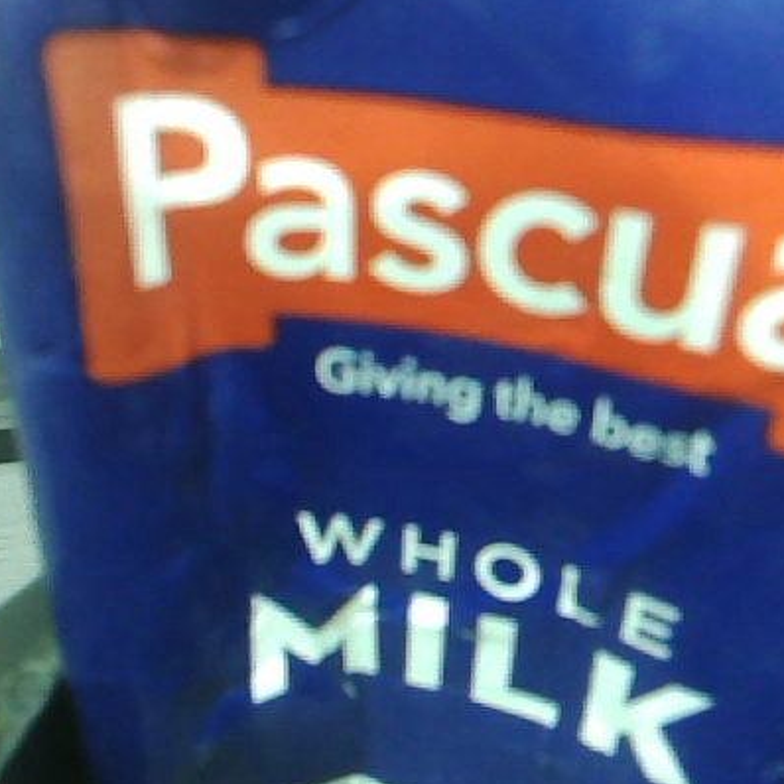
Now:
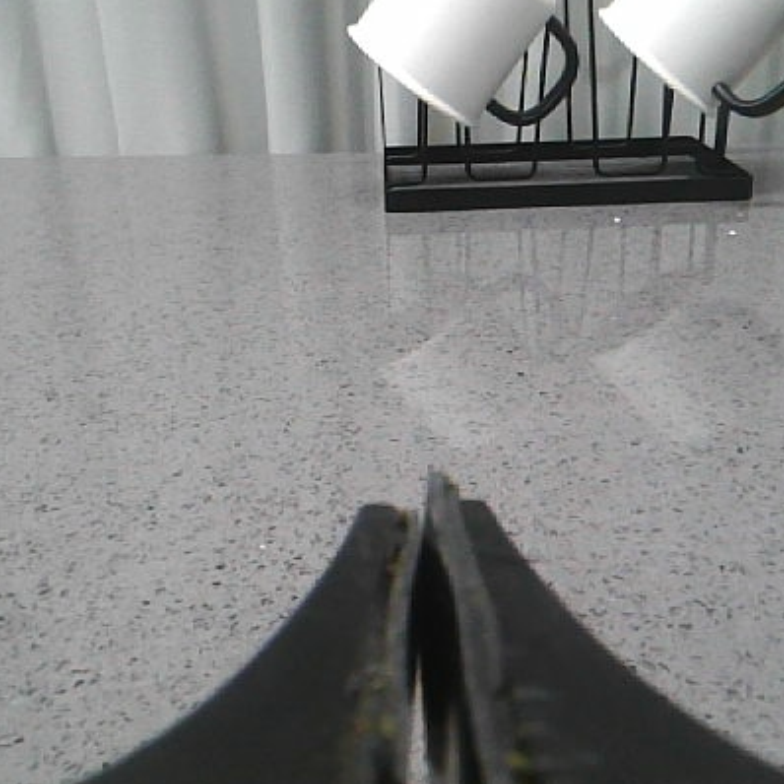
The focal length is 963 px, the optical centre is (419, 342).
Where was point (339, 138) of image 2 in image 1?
out of view
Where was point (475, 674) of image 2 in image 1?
on the gripper
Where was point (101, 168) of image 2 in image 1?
out of view
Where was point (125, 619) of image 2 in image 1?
out of view
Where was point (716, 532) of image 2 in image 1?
out of view
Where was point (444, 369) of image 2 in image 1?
out of view
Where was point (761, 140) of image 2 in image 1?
hidden
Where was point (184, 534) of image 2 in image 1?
out of view
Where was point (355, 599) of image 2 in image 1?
on the gripper
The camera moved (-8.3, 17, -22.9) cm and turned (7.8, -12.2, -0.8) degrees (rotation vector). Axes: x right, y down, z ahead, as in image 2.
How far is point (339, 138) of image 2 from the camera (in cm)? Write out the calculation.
In image 1: out of view, so can't triangulate
Depth by eye: about 76.5 cm
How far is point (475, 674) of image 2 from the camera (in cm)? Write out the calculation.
In image 1: it moves with the camera, so can't triangulate
Depth by eye: about 7.9 cm
